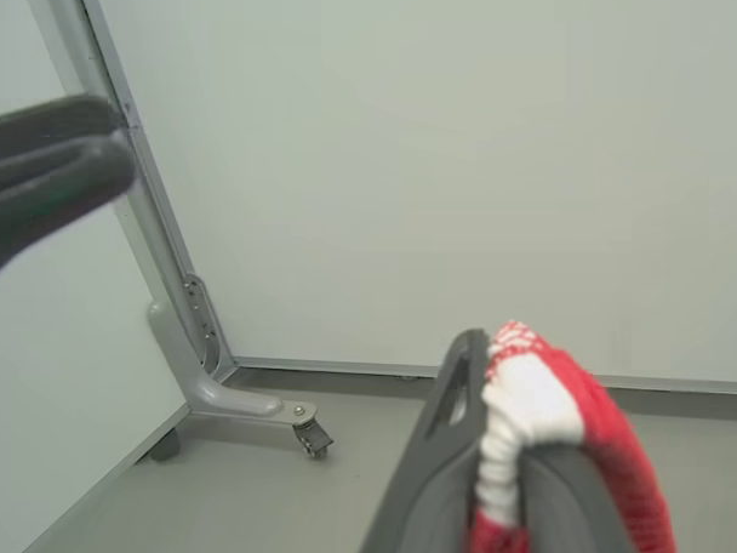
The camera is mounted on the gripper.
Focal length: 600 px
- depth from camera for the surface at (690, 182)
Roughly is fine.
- The camera is 63 centimetres from the surface at (690, 182).
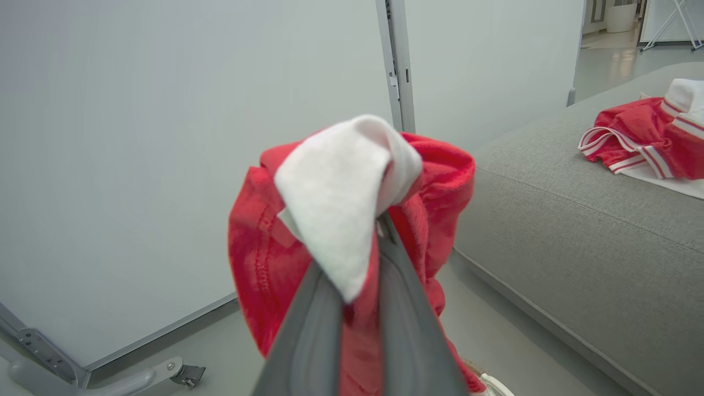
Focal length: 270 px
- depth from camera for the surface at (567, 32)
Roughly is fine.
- The camera is 102 centimetres from the surface at (567, 32).
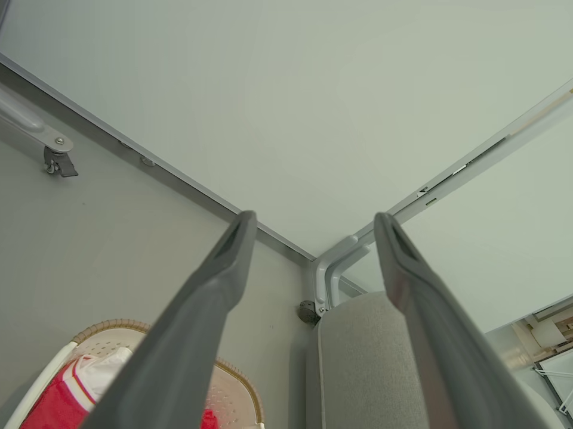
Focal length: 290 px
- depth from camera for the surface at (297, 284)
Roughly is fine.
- The camera is 94 centimetres from the surface at (297, 284).
